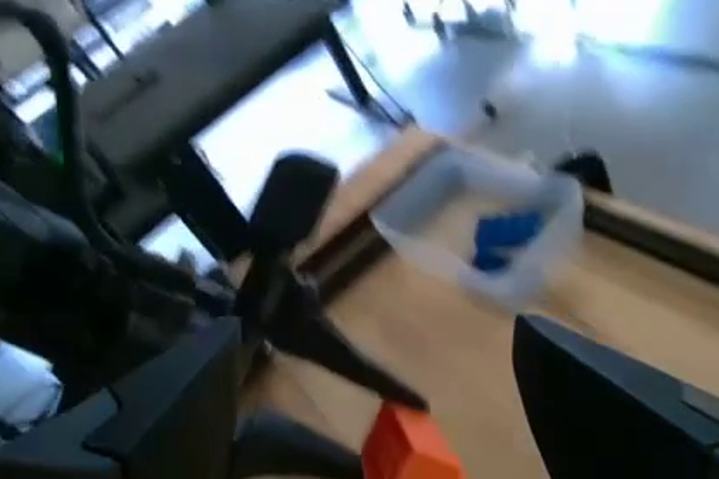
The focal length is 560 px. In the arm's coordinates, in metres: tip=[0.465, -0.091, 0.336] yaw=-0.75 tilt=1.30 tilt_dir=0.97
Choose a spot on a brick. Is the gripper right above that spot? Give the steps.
Brick: at (410, 459)
Spot straight below the gripper: below the image
Gap right in the image ≈ -0.034 m
Gap up in the image ≈ 0.039 m
Image right, in the arm's axes = (cos(yaw), sin(yaw)) = (cos(-0.75), sin(-0.75)) = (0.732, -0.682)
Image up, in the arm's axes = (-sin(yaw), cos(yaw)) = (0.682, 0.732)
Move = gap right × image right + gap up × image up = -0.034 × (0.732, -0.682) + 0.039 × (0.682, 0.732) = (0.002, 0.052) m
Goal = tip + move = (0.465, -0.091) + (0.002, 0.052) = (0.467, -0.039) m
Distance to move = √(0.002² + 0.052²) = 0.052 m
Lined up (within 0.02 m)? 0.052 ≥ 0.02, so no
